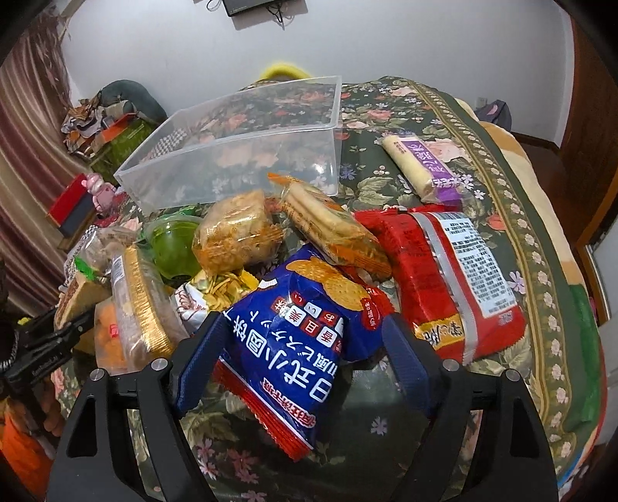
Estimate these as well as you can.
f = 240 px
**Could you work out the distance between the purple wrapper located at column 421, row 170 and the dark green floral cloth located at column 390, row 185?**
It's about 3.3 cm.

**Could you work out the distance between the surface at column 355, row 388 and the white label panel located at column 479, row 270?**
It's about 10.0 cm.

**Could you work out the distance between the surface at column 138, row 167 and the surface at column 437, row 225?**
It's about 27.4 cm.

**Could you work out the distance between the surface at column 147, row 312 and the surface at column 254, row 428?**
It's about 8.7 cm.

**Could you work out the distance between the surface at column 304, row 73 and the surface at column 501, row 196?**
It's about 136.5 cm.

**How far away from the viewer does the dark green floral cloth located at column 390, row 185 sit?**
Its depth is about 20.3 cm.

**Depth to the purple wrapper located at column 421, row 170, please.**
18.2 cm.

**distance from camera to the white label panel located at column 479, row 270?**
It's 11.3 cm away.

